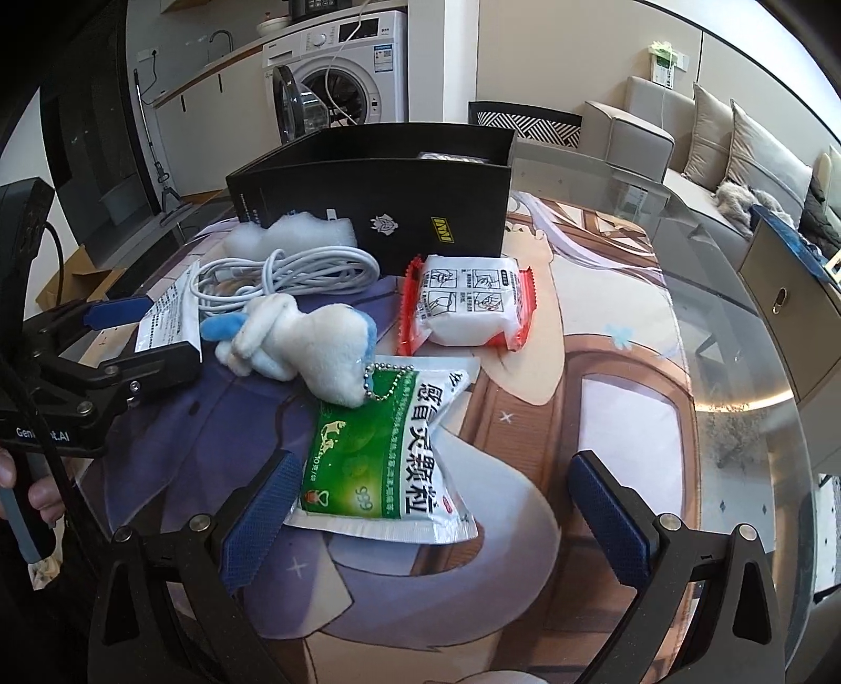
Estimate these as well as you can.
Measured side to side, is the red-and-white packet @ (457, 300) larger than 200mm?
no
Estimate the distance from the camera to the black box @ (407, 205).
roughly 152mm
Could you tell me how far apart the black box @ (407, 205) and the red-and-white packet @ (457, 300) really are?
roughly 59mm
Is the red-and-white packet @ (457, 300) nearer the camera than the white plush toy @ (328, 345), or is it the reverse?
the white plush toy
